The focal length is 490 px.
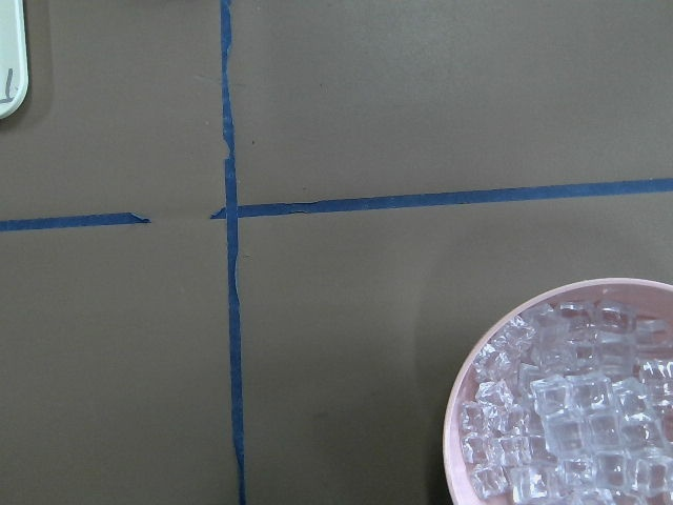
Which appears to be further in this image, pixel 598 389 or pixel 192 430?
pixel 192 430

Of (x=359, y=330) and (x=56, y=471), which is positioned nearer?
(x=359, y=330)

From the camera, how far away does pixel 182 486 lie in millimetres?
413

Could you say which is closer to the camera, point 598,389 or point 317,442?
point 598,389

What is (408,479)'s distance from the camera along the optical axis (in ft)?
1.274

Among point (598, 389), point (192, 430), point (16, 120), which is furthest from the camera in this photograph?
point (16, 120)

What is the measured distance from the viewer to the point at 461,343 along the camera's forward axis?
15.20 inches

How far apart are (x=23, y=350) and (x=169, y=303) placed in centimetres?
14.6

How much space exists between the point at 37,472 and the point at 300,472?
23.9cm

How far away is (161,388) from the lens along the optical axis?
0.417 meters

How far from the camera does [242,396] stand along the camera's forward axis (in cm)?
40.8

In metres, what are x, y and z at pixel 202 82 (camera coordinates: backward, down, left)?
(-0.419, -0.145, 0.117)

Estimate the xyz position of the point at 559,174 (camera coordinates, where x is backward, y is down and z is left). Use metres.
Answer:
(-0.380, -0.060, -0.173)

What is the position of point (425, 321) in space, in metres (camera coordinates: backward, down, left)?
(-0.390, 0.057, -0.070)

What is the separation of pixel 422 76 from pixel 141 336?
0.322 m

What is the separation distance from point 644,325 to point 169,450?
380 mm

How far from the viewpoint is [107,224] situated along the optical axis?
42.7 cm

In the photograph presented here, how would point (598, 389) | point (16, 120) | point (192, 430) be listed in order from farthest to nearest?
point (16, 120) > point (192, 430) > point (598, 389)

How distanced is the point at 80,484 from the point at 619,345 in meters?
0.449

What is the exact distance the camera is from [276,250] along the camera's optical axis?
407 mm

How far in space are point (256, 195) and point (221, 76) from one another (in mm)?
107

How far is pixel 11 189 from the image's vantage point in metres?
0.440

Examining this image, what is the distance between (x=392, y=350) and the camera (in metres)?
0.393
